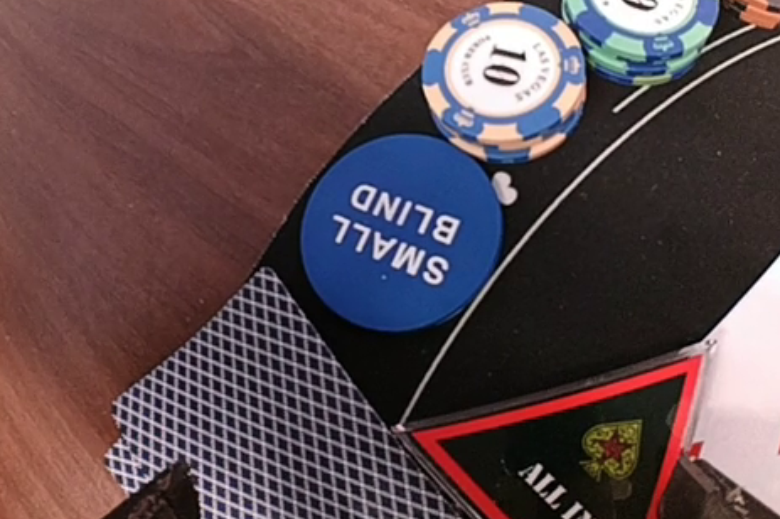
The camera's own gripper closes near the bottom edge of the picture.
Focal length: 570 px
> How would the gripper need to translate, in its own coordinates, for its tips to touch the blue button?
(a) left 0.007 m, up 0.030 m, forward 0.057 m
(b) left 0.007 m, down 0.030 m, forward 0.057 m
(a) left 0.007 m, up 0.030 m, forward 0.057 m
